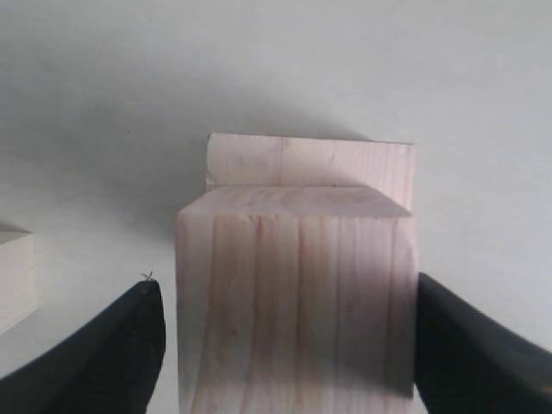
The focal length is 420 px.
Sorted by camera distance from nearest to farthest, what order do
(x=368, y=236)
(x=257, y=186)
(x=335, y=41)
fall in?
(x=368, y=236) < (x=257, y=186) < (x=335, y=41)

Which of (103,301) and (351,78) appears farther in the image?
(103,301)

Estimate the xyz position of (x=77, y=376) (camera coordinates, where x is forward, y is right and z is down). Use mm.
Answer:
(74, -34, 32)

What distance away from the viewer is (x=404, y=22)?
0.736 ft

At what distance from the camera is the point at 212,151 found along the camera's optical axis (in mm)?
158

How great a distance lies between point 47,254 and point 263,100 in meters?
0.16

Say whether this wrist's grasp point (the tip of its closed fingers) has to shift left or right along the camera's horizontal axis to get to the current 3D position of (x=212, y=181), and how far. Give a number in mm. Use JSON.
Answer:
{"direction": "left", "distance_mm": 25}

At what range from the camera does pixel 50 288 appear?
25.6cm

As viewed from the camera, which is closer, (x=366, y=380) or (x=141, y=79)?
(x=366, y=380)

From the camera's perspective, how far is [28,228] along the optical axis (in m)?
0.25

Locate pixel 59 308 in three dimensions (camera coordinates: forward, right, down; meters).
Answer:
(0.257, -0.129, 0.070)

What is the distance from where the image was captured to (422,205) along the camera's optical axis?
0.24m

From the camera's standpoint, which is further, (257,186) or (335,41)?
(335,41)

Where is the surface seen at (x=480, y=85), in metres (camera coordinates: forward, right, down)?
(0.226, 0.109, -0.055)

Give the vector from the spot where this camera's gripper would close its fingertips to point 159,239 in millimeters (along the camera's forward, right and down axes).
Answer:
(128, -69, -5)

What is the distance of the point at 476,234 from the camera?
23.7 cm

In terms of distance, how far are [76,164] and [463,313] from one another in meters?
0.22

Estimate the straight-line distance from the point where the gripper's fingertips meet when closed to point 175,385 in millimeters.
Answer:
175

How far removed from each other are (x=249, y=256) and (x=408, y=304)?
38 mm

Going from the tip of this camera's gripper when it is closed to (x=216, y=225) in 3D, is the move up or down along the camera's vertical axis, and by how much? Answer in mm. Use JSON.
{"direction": "up", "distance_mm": 26}

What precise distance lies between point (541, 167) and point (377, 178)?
5.04 inches

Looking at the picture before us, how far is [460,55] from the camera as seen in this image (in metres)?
0.23

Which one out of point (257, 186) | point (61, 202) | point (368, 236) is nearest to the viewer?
point (368, 236)

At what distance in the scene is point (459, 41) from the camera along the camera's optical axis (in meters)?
0.22

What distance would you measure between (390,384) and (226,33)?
19.1 cm

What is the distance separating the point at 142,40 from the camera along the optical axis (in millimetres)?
233

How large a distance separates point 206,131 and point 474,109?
0.14 m
